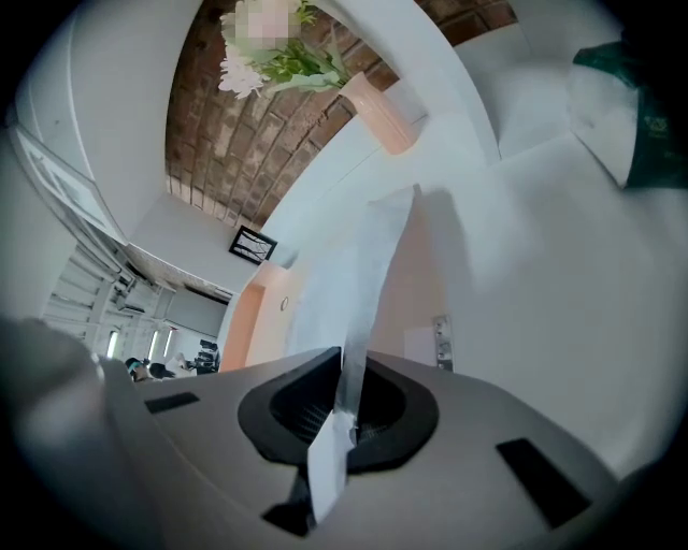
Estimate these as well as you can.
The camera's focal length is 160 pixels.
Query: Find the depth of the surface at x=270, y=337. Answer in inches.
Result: Approx. 11.3 inches
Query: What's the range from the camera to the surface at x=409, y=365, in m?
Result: Approx. 0.082 meters
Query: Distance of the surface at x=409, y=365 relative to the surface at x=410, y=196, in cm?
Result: Approx. 15.8 centimeters
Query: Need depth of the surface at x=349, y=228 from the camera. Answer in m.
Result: Approx. 0.231 meters
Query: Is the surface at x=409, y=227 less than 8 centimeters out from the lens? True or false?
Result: False
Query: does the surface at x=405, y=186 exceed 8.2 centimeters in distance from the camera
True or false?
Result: True
